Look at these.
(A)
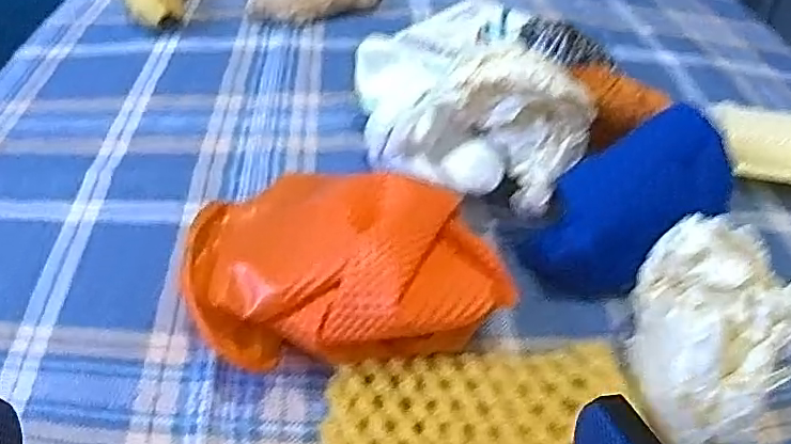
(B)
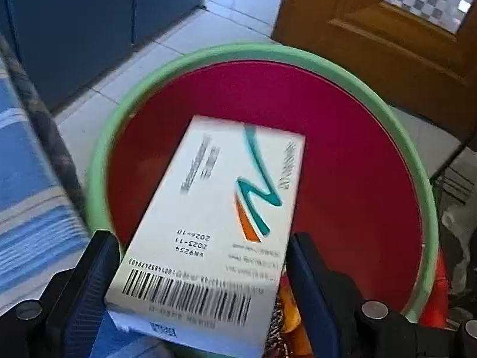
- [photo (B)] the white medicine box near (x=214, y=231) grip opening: 4.7 cm
